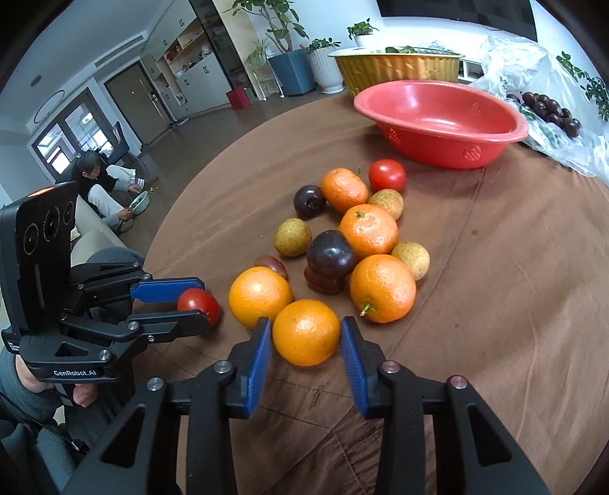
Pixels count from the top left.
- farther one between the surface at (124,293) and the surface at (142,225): The surface at (142,225).
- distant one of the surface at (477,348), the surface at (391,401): The surface at (477,348).
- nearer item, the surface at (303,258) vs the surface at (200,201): The surface at (303,258).
